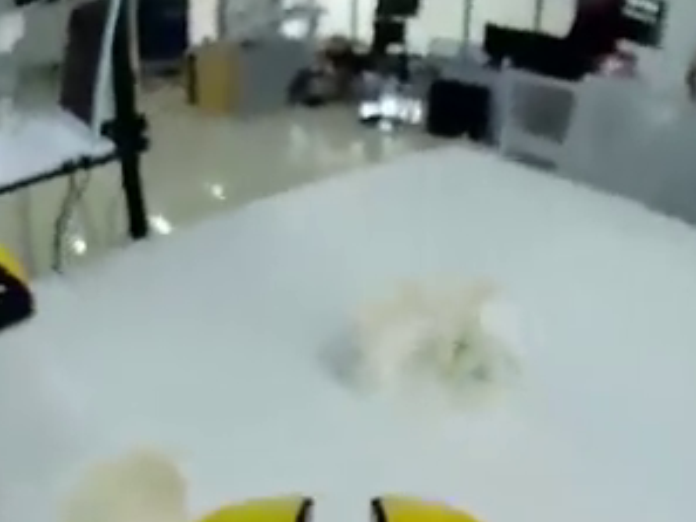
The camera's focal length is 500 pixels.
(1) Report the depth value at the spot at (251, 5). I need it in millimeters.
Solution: around 5111 mm
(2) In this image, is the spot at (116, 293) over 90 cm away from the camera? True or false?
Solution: false
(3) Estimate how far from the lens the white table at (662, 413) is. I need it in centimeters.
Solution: around 40.0 cm
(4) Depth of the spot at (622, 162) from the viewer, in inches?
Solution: around 39.2 in
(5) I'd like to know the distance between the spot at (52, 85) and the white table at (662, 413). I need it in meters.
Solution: around 5.920 m
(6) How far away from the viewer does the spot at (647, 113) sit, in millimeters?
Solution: around 939 mm
